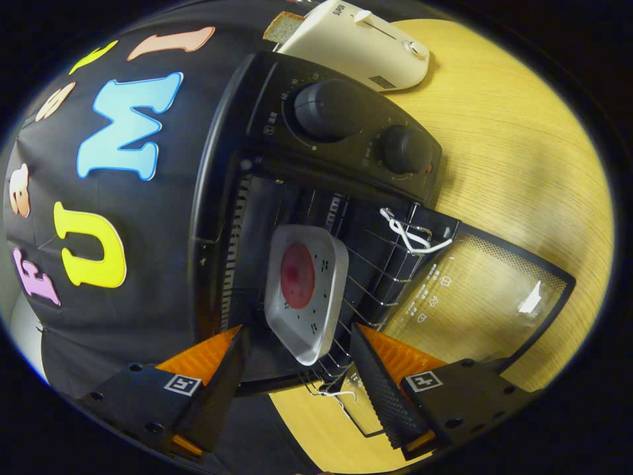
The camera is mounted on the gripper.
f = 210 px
Between the spot at (x=347, y=297) and the square white plate at (x=330, y=264), how far is it? Don't use digits. Six centimetres
If I'm looking through this camera, how far away is the black toaster oven at (x=276, y=119)? Don't use digits. Eight centimetres
How far away from the viewer does the spot at (x=220, y=158) sit? Don't use digits. Eight centimetres
In this image, which is closer: the spot at (x=444, y=241) or the spot at (x=204, y=295)? The spot at (x=204, y=295)
Between the black toaster oven at (x=276, y=119) and the spot at (x=407, y=349), what's the distance? Don't use digits. Sixteen centimetres
How far would I have to move to get from the spot at (x=444, y=241) to the spot at (x=467, y=167) in a straight line? Don't use digits. Nine centimetres
Find out if the spot at (x=214, y=170) is farther than 16 centimetres from the camera
(Y/N) N
